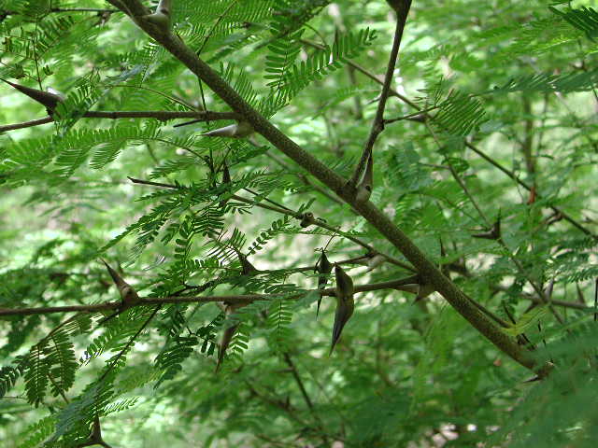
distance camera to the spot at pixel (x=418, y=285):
405 millimeters
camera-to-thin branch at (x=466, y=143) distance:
564 millimeters
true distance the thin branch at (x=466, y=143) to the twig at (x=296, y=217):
200 millimeters
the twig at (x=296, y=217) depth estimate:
400 millimeters
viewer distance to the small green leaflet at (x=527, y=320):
420 millimeters
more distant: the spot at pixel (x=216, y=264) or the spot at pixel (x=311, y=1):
the spot at pixel (x=216, y=264)
